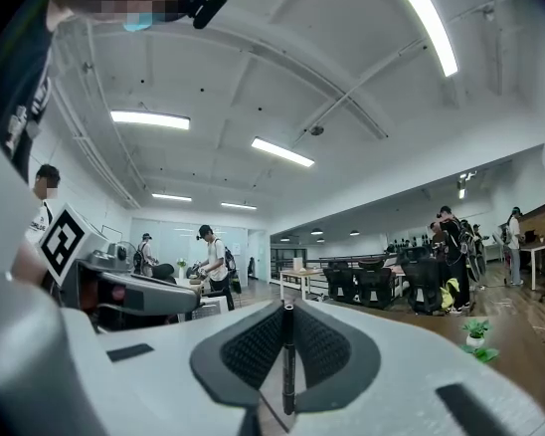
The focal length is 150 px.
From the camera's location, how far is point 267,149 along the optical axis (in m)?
2.419

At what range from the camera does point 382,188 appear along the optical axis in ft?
8.289

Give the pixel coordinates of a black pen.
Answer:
[287,359]

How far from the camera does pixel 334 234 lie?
5.463 meters

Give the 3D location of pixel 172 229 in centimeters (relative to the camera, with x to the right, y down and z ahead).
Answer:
(-373.3, 38.5, 511.3)

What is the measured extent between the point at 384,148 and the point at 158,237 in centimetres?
720.3

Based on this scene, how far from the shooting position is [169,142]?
10.772ft

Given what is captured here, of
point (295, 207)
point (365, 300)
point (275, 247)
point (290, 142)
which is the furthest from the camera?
point (275, 247)

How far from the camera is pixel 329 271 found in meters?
2.218

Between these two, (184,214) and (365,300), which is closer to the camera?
(365,300)

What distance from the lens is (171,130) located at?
114.27 inches

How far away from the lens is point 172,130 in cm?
291.1

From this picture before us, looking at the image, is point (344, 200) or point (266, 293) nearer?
point (344, 200)

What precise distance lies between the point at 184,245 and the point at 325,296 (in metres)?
5.045

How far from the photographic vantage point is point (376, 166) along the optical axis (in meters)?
2.659

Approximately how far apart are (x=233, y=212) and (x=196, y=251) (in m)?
2.089

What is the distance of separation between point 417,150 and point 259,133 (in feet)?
10.528

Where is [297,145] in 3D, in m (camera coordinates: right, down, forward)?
(0.571, -1.701, 3.320)
